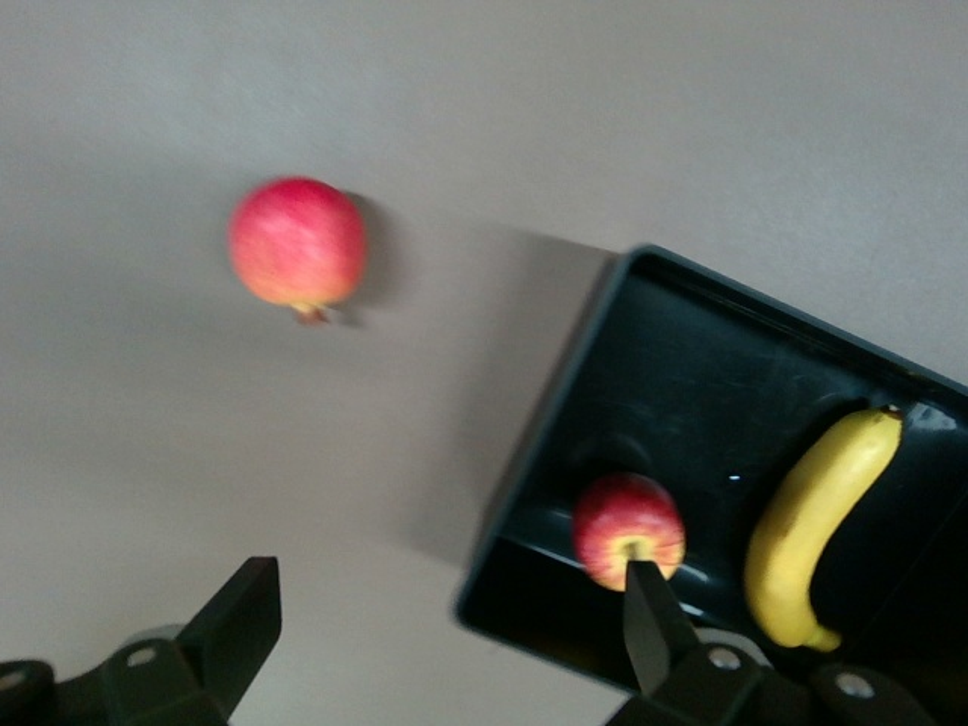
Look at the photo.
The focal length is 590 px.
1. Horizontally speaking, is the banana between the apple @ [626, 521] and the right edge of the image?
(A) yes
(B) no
A
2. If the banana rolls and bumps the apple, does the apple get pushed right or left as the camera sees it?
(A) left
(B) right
A
